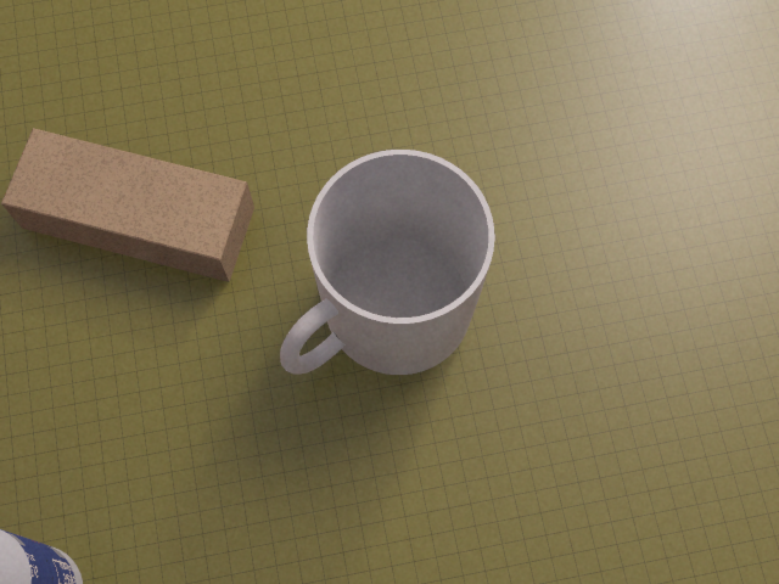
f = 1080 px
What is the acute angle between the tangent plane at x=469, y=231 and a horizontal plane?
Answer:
89°
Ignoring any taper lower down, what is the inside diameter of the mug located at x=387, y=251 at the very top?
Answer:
3 inches
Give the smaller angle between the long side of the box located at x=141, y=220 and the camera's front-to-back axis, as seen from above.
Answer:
75°
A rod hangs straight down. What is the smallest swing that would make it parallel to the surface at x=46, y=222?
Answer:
0°
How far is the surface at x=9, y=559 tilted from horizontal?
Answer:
65°
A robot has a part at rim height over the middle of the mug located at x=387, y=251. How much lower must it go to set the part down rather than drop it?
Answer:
4 inches
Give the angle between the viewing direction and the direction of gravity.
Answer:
19°
